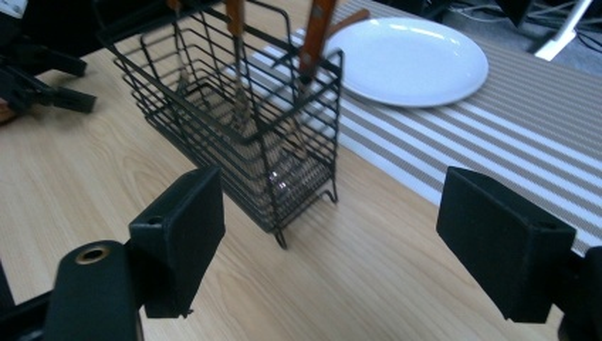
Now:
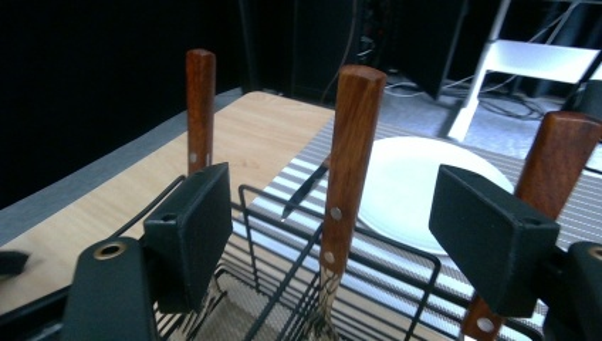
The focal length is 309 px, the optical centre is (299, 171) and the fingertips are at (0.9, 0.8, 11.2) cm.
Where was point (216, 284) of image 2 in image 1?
[199, 92]
